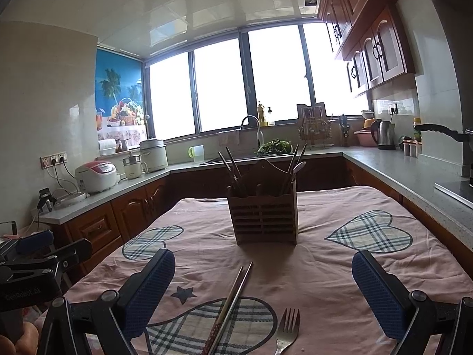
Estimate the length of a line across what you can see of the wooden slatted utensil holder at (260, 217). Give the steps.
Actual size ≈ 14.5 cm
Edge pixels: (233, 225), (297, 212)
Apparent size = √((297 − 233)² + (225 − 212)²) = 65 px
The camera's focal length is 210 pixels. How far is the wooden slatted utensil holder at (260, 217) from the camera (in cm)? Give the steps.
Depth = focal length × actual size / apparent size = 210 × 14.5 / 65 = 46.8 cm
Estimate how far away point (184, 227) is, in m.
0.60
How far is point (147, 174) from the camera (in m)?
1.65
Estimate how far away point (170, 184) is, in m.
1.71
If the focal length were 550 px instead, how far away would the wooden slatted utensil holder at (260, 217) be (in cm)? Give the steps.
Depth = focal length × actual size / apparent size = 550 × 14.5 / 65 = 122.7 cm
